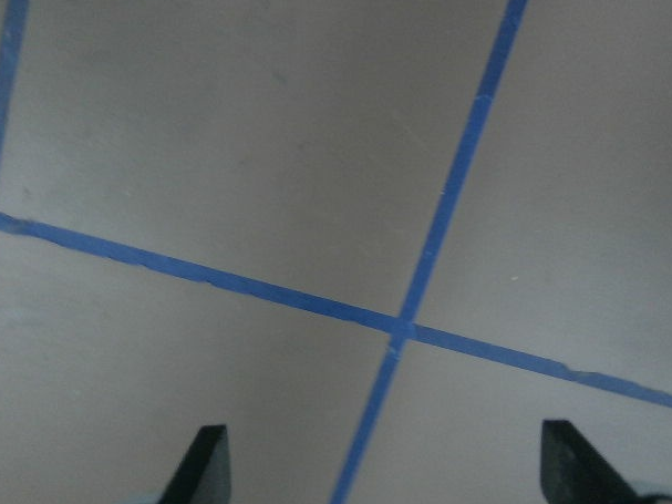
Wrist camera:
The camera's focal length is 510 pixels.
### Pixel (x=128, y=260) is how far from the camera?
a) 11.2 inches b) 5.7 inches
a) 11.2 inches

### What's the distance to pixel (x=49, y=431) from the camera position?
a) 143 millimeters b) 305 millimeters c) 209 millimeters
b) 305 millimeters

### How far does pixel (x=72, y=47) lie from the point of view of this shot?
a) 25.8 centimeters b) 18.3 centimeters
a) 25.8 centimeters

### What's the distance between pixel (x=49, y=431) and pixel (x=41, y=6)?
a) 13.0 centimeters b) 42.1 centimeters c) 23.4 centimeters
c) 23.4 centimeters

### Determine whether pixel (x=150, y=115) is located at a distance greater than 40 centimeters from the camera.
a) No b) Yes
a) No

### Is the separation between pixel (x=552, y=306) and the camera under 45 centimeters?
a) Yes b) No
a) Yes

